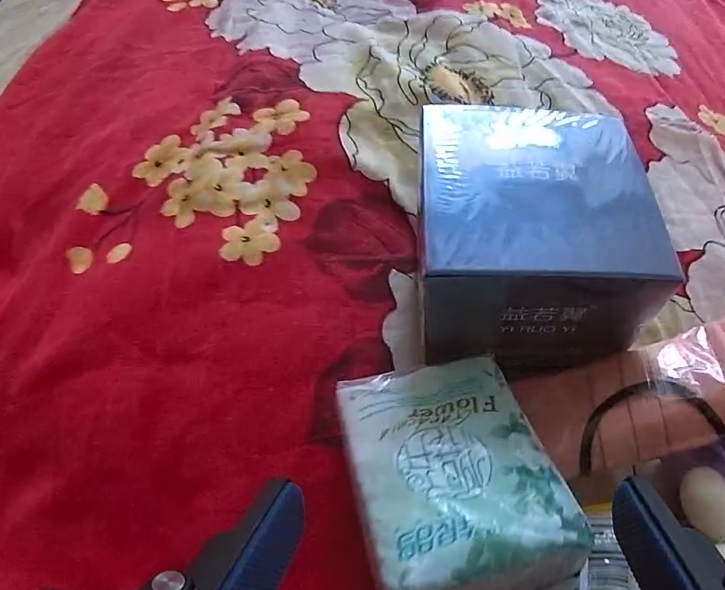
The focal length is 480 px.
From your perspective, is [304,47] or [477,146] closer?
[477,146]

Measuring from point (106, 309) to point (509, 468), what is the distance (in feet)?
0.531

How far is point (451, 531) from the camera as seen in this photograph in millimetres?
98

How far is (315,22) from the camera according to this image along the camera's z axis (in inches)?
11.03

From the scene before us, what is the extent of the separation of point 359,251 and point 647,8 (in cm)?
33.9

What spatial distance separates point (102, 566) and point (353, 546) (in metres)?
0.095

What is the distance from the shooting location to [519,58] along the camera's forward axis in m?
0.251

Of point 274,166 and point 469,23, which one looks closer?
point 274,166

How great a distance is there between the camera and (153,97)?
242 millimetres

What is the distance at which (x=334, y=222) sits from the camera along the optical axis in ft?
0.662

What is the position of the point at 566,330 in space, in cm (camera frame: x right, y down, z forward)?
(6.2, 1.0, 13.7)

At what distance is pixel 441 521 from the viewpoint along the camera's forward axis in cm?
10.1

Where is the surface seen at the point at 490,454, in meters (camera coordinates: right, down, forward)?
(0.033, 0.042, 0.117)

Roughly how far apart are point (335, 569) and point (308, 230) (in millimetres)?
130

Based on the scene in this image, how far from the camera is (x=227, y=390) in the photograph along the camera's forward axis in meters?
0.164

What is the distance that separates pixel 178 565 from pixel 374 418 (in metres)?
0.088

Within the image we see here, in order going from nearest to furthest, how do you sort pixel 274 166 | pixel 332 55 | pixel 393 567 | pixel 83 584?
pixel 393 567 → pixel 83 584 → pixel 274 166 → pixel 332 55

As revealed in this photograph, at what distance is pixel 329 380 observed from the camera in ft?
0.553

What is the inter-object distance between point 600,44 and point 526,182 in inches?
8.63

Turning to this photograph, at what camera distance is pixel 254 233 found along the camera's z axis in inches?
7.67

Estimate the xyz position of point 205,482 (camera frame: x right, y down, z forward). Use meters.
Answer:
(-0.056, 0.061, 0.150)

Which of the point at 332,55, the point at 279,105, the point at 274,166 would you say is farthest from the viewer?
the point at 332,55

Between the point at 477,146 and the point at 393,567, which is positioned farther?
the point at 477,146
